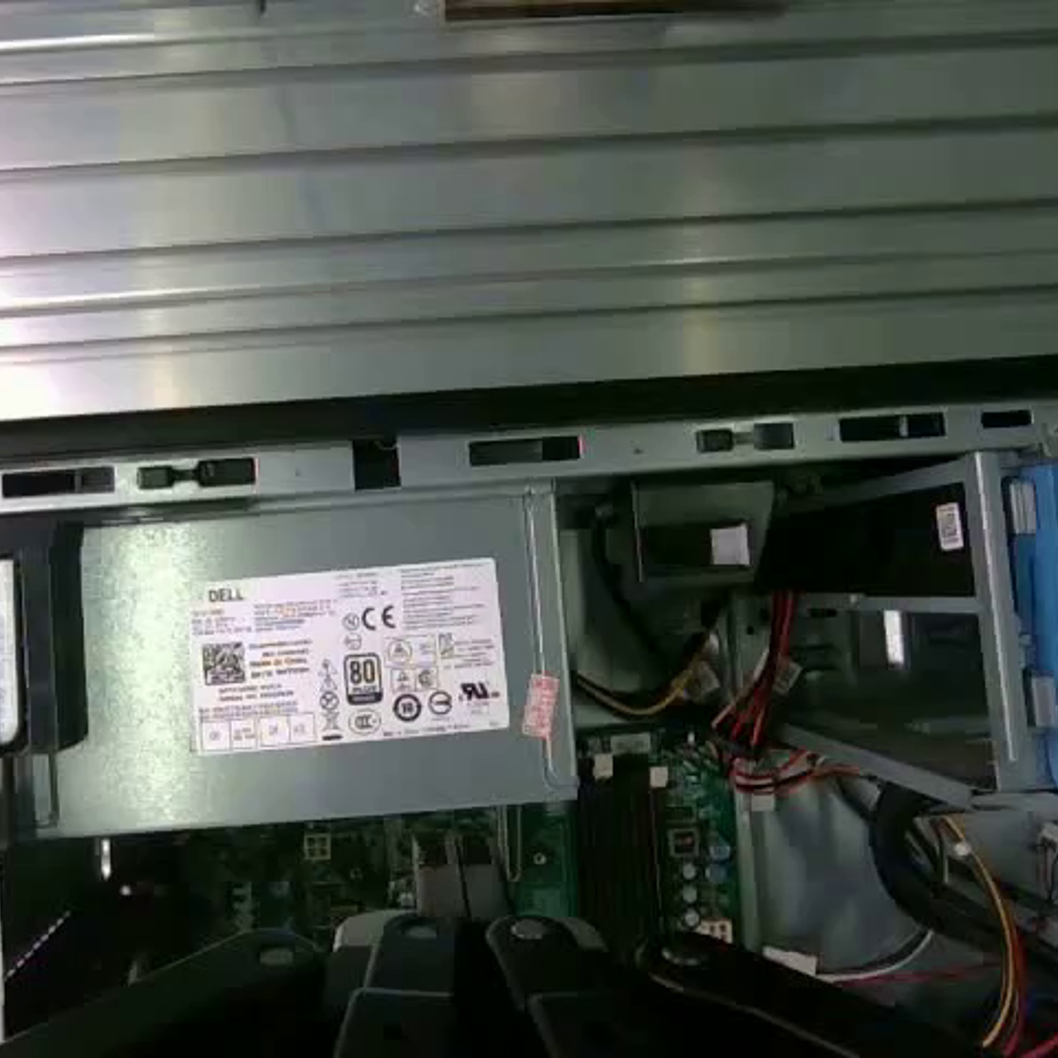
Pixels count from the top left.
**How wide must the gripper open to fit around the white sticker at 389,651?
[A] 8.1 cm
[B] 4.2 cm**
B

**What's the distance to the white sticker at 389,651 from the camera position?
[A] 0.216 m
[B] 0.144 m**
A

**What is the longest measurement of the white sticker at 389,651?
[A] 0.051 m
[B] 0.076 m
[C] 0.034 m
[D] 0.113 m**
B

